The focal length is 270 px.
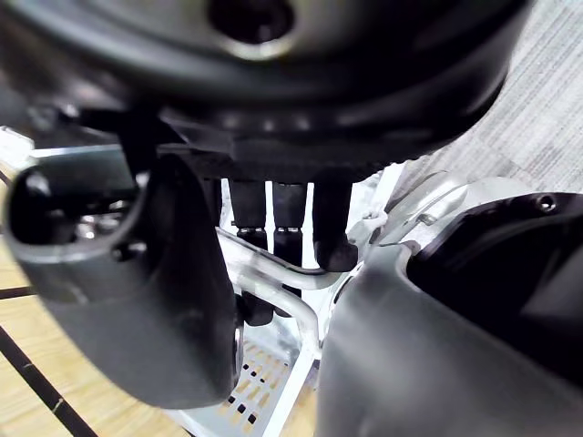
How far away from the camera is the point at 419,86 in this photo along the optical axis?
4.9 centimetres

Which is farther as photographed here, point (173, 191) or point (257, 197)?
point (257, 197)

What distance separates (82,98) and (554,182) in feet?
2.36

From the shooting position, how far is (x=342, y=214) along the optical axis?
0.364 ft

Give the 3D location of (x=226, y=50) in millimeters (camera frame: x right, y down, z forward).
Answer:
(-11, -26, 42)

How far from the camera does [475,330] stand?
0.10 metres

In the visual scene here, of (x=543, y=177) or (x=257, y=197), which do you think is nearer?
(x=257, y=197)

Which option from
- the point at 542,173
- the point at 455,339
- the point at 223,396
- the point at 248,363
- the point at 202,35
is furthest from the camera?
the point at 542,173

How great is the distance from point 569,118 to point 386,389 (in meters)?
0.69

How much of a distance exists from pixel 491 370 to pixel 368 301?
0.05m

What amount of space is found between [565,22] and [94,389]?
0.92 meters

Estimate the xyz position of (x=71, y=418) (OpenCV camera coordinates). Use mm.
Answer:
(-189, 165, 226)

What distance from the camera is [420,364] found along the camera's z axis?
9.3 centimetres

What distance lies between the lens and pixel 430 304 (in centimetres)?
10.9

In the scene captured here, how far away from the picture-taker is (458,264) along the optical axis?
0.468ft

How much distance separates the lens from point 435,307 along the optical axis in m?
0.11

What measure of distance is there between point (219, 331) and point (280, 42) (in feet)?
0.20

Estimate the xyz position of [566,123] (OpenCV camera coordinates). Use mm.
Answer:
(512, -188, 515)

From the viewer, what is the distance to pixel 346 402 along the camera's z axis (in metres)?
0.10

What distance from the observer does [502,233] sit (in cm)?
14.1

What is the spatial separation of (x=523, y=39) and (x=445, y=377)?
2.341ft

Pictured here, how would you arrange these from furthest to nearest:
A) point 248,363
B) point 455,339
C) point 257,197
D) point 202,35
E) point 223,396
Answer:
point 248,363, point 257,197, point 455,339, point 223,396, point 202,35

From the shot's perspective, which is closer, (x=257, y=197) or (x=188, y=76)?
(x=188, y=76)
